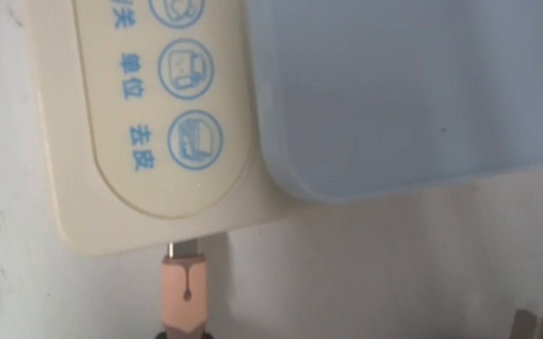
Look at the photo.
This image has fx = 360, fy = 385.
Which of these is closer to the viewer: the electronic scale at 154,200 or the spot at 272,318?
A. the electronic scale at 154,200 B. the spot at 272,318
A. the electronic scale at 154,200
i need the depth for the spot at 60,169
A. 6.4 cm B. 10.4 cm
A. 6.4 cm
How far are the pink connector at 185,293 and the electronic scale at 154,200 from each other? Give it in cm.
2.4 cm.
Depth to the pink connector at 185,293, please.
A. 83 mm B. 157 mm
A. 83 mm
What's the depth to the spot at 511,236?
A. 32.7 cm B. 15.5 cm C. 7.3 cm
B. 15.5 cm
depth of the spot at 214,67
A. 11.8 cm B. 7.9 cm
B. 7.9 cm
